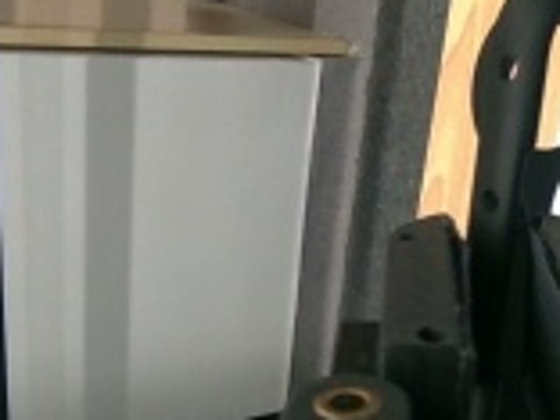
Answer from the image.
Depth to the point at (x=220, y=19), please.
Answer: It's roughly 60.4 inches from the lens.
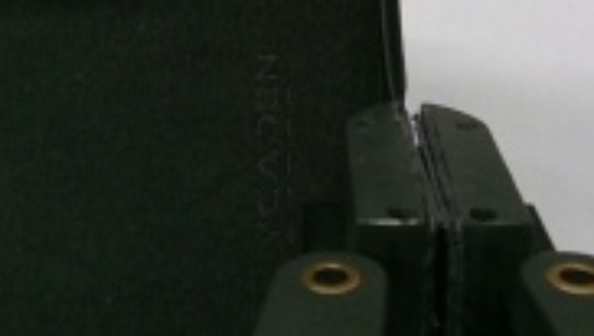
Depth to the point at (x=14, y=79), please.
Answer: It's roughly 4.5 inches from the lens.
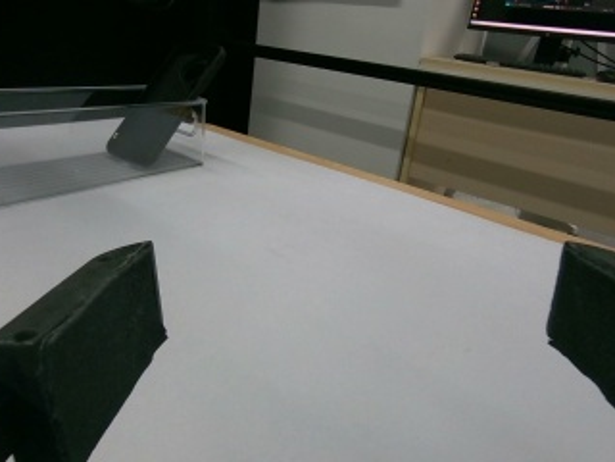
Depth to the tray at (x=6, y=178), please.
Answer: It's roughly 13.1 inches from the lens.
